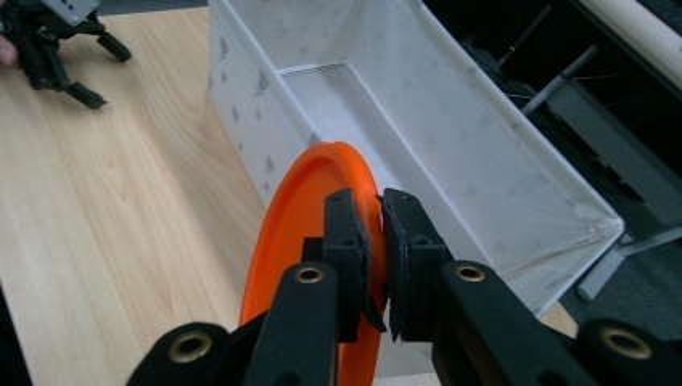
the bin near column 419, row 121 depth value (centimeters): 56.2
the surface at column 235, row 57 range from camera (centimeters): 37.1
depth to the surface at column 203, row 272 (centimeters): 40.3
